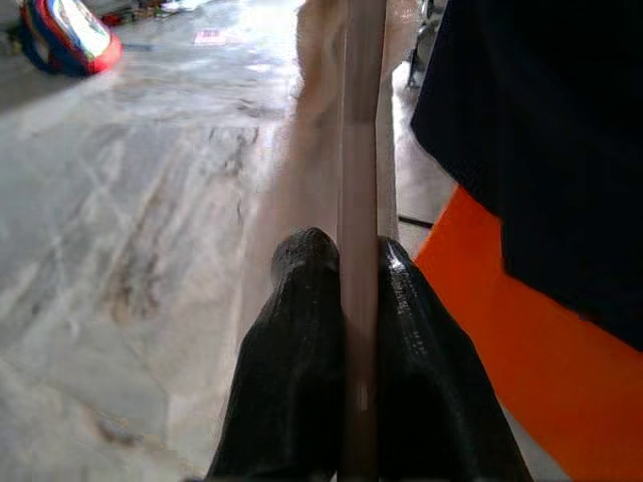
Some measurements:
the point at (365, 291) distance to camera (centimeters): 7.0
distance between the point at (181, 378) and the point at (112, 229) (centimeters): 44.5
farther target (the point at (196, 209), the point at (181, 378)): point at (196, 209)
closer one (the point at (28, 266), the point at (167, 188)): point at (28, 266)
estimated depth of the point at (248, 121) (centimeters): 129.7
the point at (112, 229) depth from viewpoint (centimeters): 100.8
